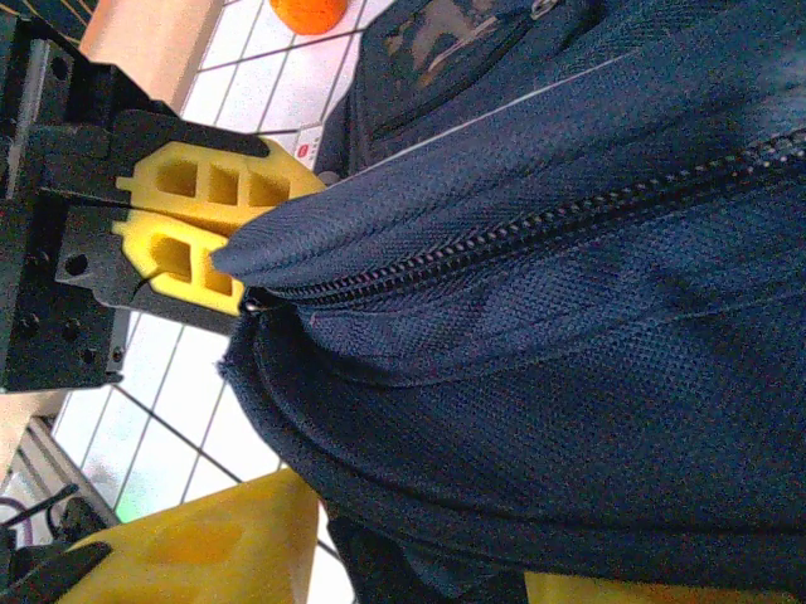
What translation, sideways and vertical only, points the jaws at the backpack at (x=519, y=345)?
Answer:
Right: 0.015 metres and up: 0.034 metres.
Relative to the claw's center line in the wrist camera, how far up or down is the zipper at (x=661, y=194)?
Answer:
Up: 0.057 metres.
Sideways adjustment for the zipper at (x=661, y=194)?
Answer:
Right: 0.031 metres.
